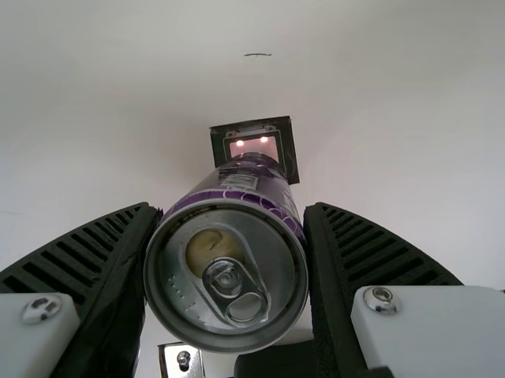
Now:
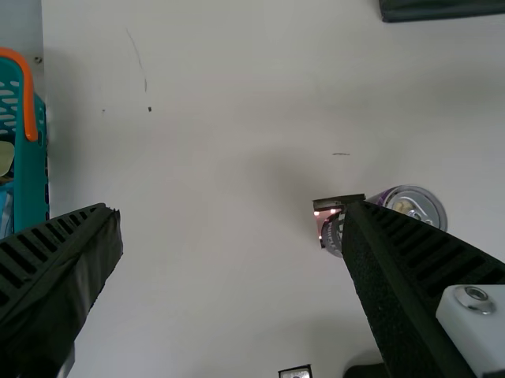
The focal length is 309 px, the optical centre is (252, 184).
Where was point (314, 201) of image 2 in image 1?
[212, 129]
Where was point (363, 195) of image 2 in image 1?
[287, 118]
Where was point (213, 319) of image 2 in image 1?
hidden
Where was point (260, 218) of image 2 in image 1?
[135, 154]
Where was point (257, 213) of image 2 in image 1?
[130, 148]
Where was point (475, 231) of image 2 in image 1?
[459, 170]
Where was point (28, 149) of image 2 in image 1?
out of view
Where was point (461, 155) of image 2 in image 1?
[458, 49]
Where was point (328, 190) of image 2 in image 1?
[234, 111]
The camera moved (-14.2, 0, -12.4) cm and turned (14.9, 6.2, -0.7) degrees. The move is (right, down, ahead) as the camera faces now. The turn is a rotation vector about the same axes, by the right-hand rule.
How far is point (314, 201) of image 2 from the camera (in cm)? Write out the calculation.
In image 1: (212, 129)
Lens distortion: small
With the camera's turn undone = (212, 129) rotated by (-14.9, -6.2, 0.7) degrees = (178, 209)
Parallax in x = 178 - 314 = -136 px
Pixels from centre = 178 - 252 = -74 px
Depth = (focal length · move right - pixels from centre · move ahead) / parallax = (309 · (-14.2) - (-74) · (-12.4)) / (-136) = (-4387.8 - 917.6) / (-136) = -5305.4 / (-136) = 39.0 cm
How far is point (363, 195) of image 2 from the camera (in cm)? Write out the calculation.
In image 1: (287, 118)
Lens distortion: small
With the camera's turn undone = (287, 118) rotated by (-14.9, -6.2, 0.7) degrees = (253, 200)
Parallax in x = 253 - 363 = -110 px
Pixels from centre = 253 - 252 = 1 px
Depth = (focal length · move right - pixels from centre · move ahead) / parallax = (309 · (-14.2) - 1 · (-12.4)) / (-110) = (-4387.8 - (-12.4)) / (-110) = -4375.4 / (-110) = 39.8 cm
